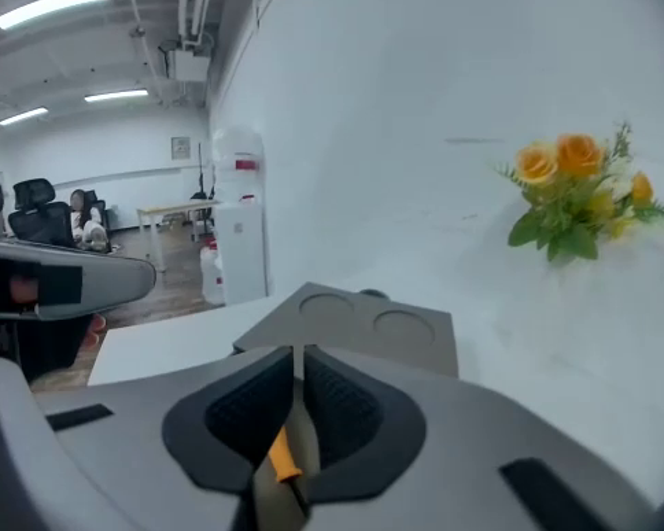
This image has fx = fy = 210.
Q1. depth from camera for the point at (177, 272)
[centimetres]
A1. approximately 217.5 cm

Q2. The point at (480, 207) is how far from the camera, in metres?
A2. approximately 0.311 m

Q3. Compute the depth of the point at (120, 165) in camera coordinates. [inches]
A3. approximately 115.4 in

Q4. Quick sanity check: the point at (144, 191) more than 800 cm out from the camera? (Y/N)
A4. N

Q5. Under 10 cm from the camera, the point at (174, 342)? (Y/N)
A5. N

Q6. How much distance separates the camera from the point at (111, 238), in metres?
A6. approximately 3.245 m

